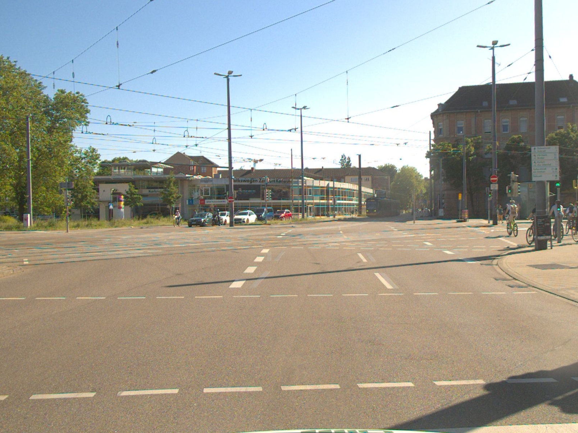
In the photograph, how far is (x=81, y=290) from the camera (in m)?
11.8

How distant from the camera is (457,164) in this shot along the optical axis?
253ft

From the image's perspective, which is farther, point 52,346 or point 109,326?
point 109,326

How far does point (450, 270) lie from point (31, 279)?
10.4m

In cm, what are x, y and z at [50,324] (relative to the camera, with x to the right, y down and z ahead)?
(-329, 143, 824)

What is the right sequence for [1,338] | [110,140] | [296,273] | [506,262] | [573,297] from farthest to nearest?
[110,140]
[506,262]
[296,273]
[573,297]
[1,338]

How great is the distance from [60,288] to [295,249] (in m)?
11.2

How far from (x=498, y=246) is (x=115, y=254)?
14768 mm

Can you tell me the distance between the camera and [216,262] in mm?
17703

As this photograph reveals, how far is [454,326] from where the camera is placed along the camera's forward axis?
25.9ft

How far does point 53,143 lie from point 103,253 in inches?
2166

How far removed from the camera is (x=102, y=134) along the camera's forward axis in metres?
30.5

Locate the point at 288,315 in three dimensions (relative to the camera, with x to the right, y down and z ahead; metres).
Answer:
(-0.01, 1.42, 8.81)

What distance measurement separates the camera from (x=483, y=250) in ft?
70.7

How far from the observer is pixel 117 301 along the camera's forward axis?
34.3 feet

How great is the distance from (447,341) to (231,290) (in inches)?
228

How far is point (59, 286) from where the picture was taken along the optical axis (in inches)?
488

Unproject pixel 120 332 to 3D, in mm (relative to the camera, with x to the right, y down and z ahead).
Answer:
(-2173, 1434, 7653)

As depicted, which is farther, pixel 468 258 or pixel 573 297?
pixel 468 258

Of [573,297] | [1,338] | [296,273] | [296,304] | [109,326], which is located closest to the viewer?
[1,338]

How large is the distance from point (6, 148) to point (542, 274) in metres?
60.6

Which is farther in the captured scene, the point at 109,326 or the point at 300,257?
the point at 300,257

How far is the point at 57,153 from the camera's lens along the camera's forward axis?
7225cm
